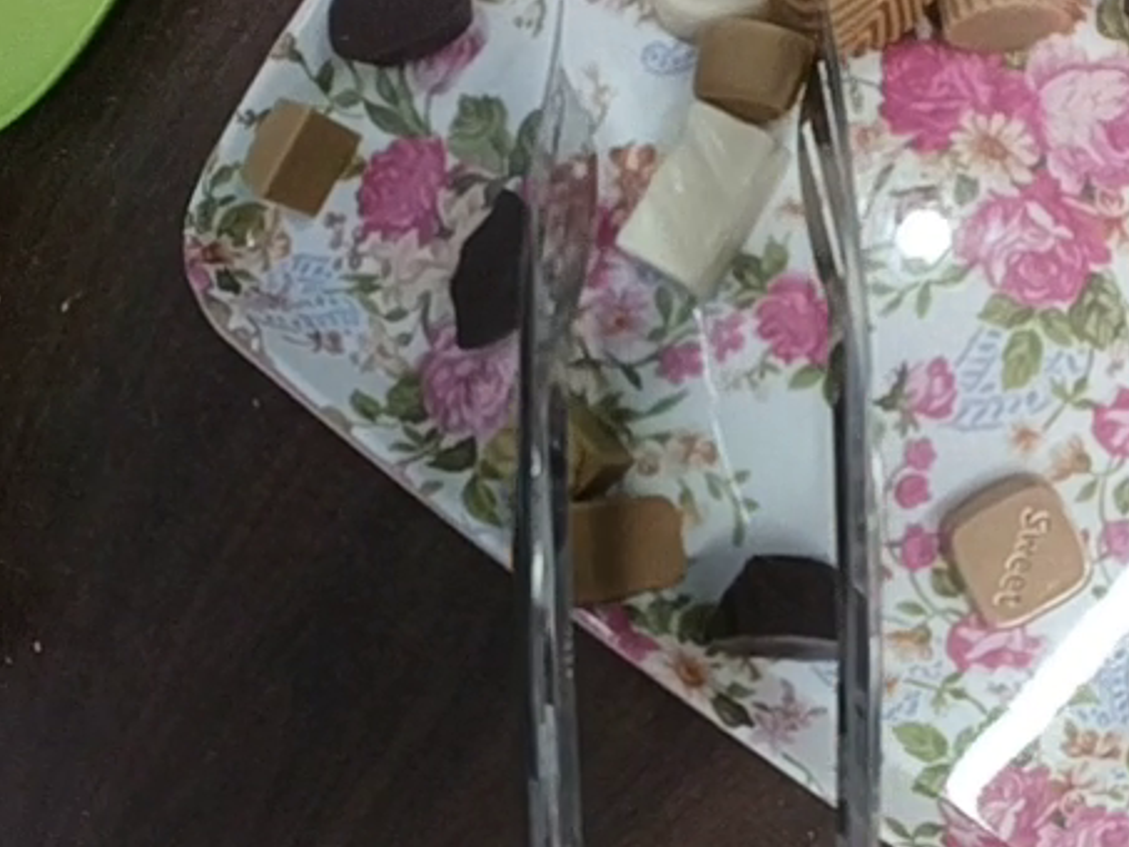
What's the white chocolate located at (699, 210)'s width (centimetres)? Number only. 2.1
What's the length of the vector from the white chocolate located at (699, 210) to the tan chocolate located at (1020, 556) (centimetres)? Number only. 8.9
